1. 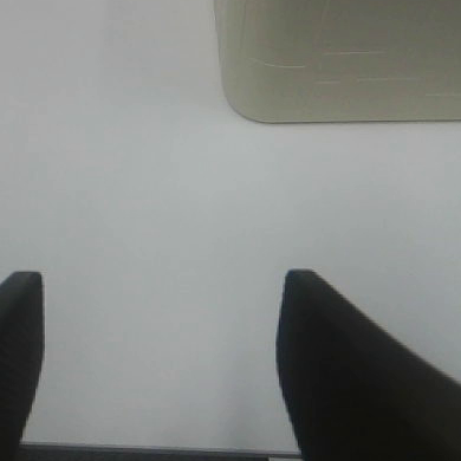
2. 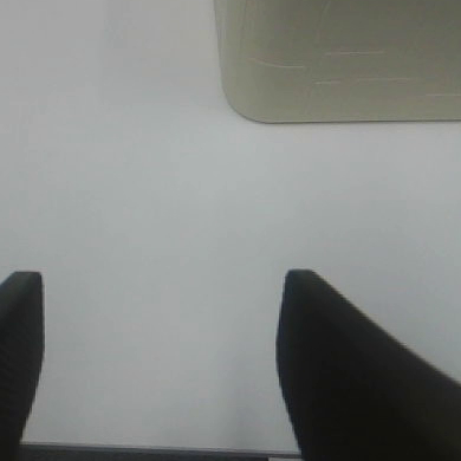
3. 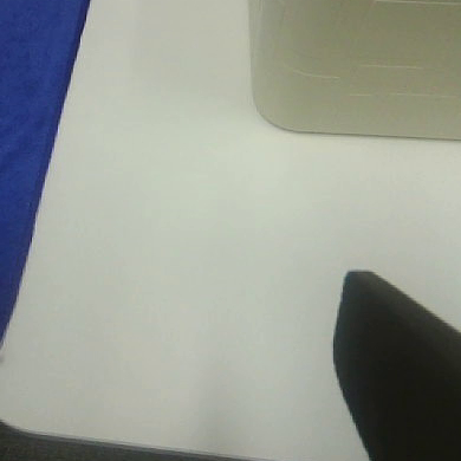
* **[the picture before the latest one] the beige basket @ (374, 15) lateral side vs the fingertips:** right
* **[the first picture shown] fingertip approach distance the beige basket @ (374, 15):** 21.6 cm
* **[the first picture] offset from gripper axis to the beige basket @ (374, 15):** right: 11.6 cm, up: 3.2 cm
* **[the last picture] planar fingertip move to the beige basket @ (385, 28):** right: 12.1 cm, up: 2.6 cm
